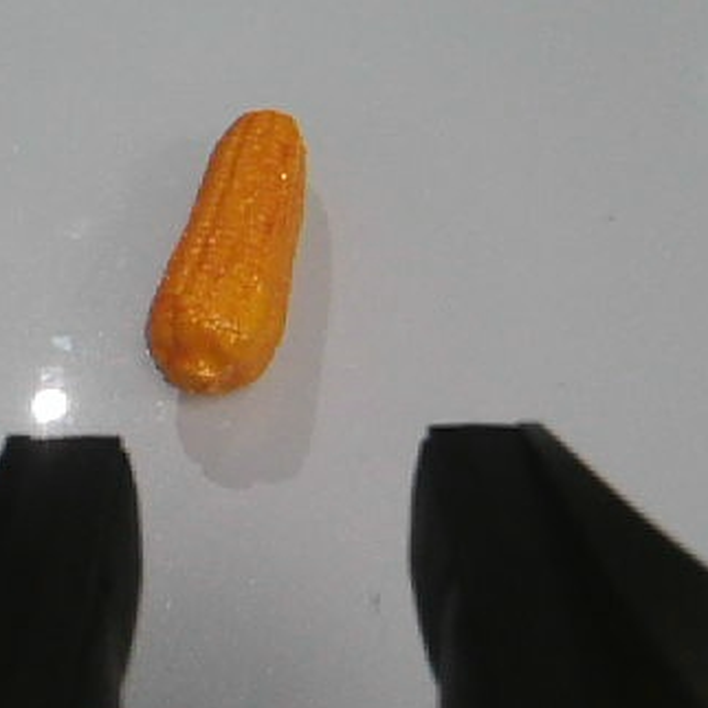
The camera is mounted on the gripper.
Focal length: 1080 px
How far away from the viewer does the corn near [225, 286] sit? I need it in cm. about 37.1 centimeters
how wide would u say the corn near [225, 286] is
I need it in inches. about 1.7 inches
